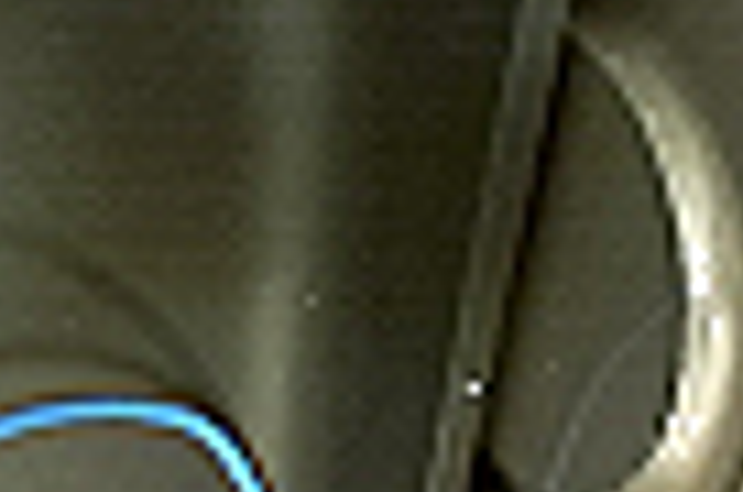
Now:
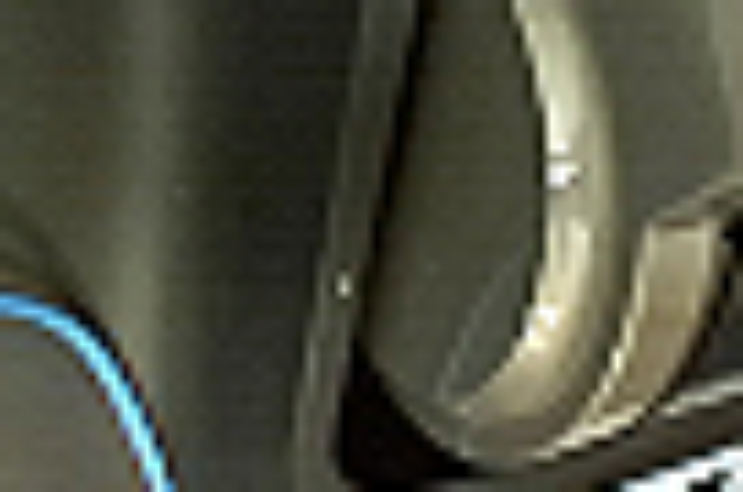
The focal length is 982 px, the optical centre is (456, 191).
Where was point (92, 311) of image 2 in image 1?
[227, 413]
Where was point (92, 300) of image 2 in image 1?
[229, 404]
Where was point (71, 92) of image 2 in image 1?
[212, 209]
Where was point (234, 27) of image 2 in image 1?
[366, 143]
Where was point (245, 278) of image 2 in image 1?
[374, 380]
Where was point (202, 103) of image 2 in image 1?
[333, 215]
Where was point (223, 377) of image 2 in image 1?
[352, 475]
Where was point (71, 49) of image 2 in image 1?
[213, 169]
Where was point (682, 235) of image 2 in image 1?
out of view
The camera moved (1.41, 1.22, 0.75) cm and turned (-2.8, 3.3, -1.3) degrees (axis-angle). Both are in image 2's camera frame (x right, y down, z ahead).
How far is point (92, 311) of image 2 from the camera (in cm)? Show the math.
Same point in image 1: (227, 413)
Lens distortion: small
Without the rotation = (227, 413) rotated by (2.8, -3.3, 1.3) degrees = (165, 360)
Shift in x = 165 - 92 = 73 px
Pixels from centre = 165 - 456 = -291 px
Depth = (focal length · move right - pixels from centre · move ahead) / shift = (982 · 1.41 - (-291) · 0.75) / 73 = (1384.62 - (-218.25)) / 73 = 1602.87 / 73 = 22.0 cm
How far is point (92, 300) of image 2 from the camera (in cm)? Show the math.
Same point in image 1: (229, 404)
Lens distortion: small
Without the rotation = (229, 404) rotated by (2.8, -3.3, 1.3) degrees = (167, 351)
Shift in x = 167 - 92 = 75 px
Pixels from centre = 167 - 456 = -289 px
Depth = (focal length · move right - pixels from centre · move ahead) / shift = (982 · 1.41 - (-289) · 0.75) / 75 = (1384.62 - (-216.75)) / 75 = 1601.37 / 75 = 21.4 cm
